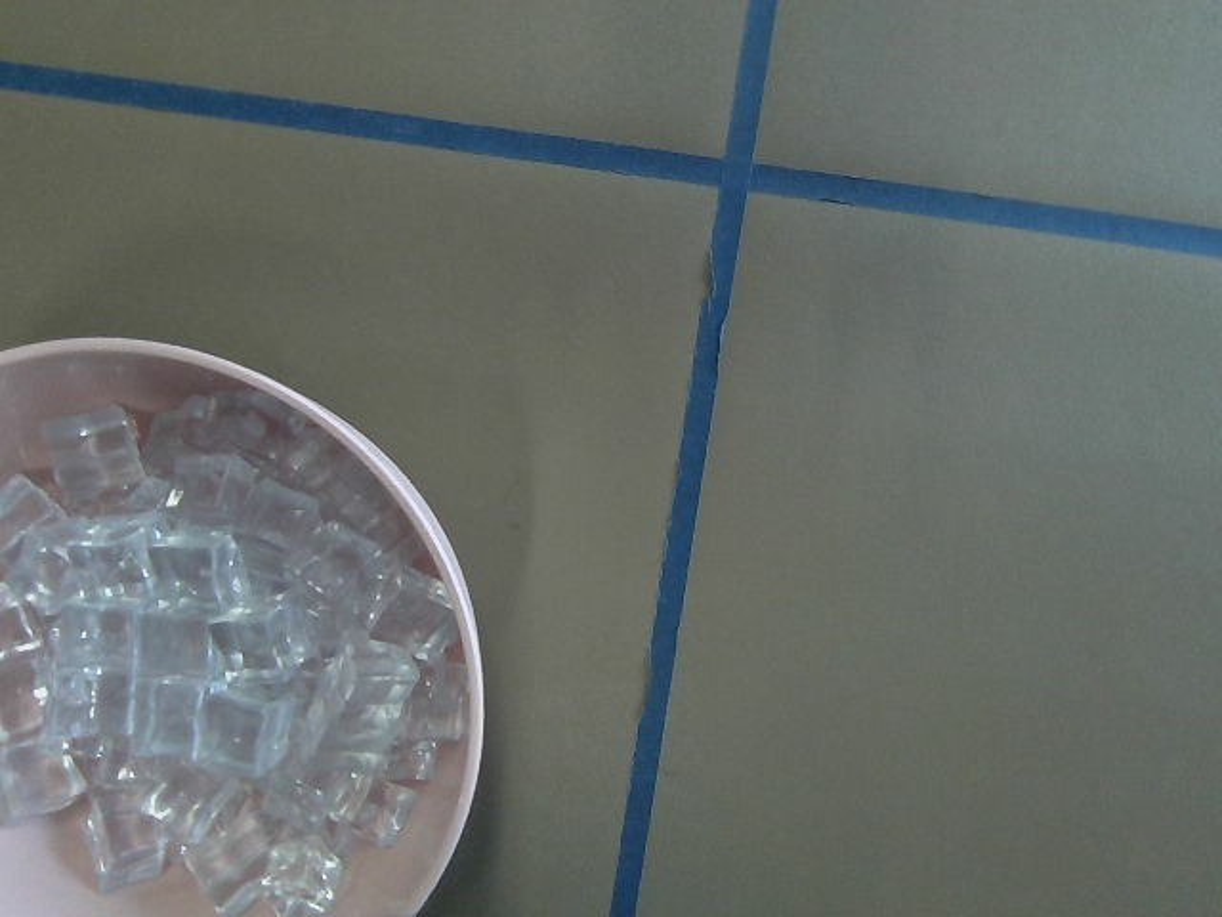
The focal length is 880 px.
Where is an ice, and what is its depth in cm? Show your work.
Location: (96, 453)
Opposite edges: (51, 467), (136, 444)
Apparent size = √((136 − 51)² + (467 − 444)²) = 88 px
Actual size ≈ 2.7 cm
Depth = focal length × actual size ÷ apparent size = 880 × 2.7 ÷ 88 = 27.0 cm
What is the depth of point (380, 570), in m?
0.28
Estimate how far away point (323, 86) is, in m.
0.32
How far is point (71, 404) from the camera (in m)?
0.28
